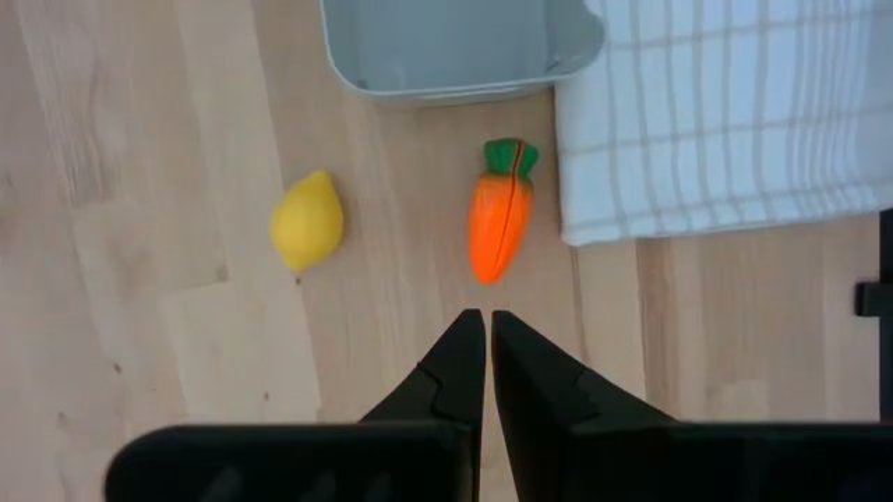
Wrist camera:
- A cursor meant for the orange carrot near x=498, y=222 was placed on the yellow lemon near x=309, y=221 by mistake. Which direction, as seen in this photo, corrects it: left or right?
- right
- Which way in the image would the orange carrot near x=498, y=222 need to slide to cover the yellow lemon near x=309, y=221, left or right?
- left
